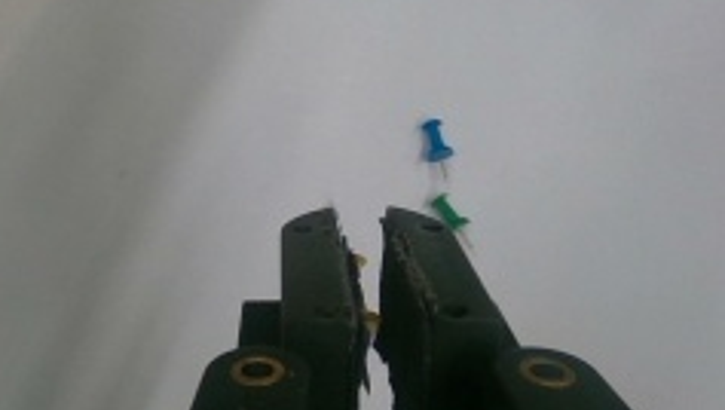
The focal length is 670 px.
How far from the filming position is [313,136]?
0.230 m

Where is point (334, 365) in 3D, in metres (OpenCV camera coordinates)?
(-0.004, 0.020, 0.081)

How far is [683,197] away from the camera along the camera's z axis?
0.246m

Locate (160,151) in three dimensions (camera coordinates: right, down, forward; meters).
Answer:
(-0.069, -0.018, 0.220)

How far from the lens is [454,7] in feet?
0.828

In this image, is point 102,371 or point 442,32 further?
point 442,32

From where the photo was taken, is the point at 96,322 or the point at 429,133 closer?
the point at 96,322

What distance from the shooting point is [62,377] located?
7.73 inches

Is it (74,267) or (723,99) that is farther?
(723,99)

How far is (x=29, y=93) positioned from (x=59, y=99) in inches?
0.42

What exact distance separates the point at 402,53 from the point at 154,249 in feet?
0.367

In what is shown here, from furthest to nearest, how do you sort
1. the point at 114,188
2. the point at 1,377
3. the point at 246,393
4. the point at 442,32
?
the point at 442,32 → the point at 114,188 → the point at 1,377 → the point at 246,393

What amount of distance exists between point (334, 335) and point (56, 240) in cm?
15.8

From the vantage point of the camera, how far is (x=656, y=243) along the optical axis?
0.785ft

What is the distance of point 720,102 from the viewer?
0.258 meters

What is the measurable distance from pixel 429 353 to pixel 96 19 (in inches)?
7.82

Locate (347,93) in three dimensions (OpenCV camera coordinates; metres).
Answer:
(-0.006, -0.039, 0.236)

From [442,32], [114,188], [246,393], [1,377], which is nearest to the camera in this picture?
[246,393]

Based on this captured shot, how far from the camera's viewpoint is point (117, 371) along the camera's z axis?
20.0cm

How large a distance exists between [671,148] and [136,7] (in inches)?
7.83

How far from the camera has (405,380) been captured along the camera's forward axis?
0.292 ft

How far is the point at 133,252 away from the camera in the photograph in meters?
0.210
